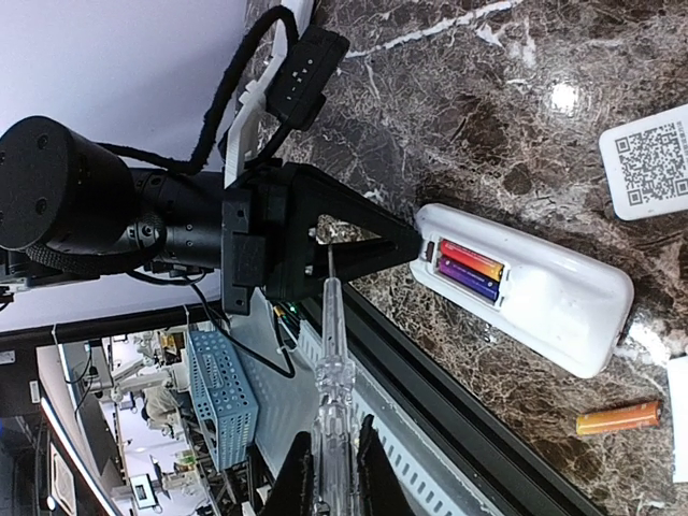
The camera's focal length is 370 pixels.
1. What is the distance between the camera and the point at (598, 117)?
around 12.4 cm
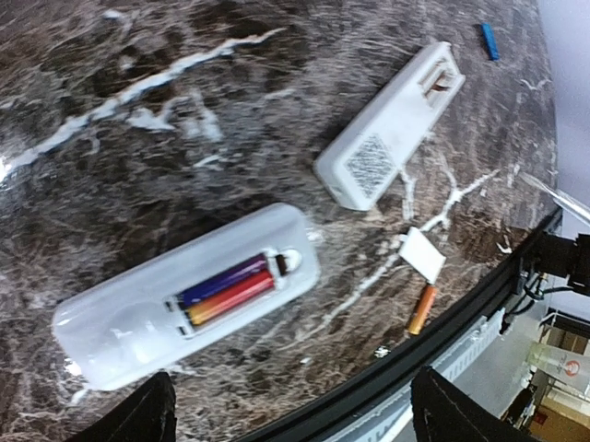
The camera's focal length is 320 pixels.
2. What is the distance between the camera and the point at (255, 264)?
around 14.2 cm
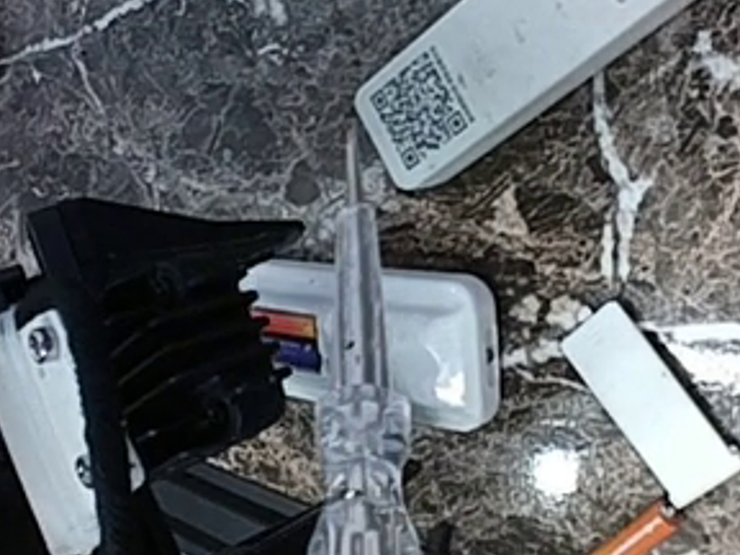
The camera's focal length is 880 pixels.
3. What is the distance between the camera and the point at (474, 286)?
around 26.3 cm
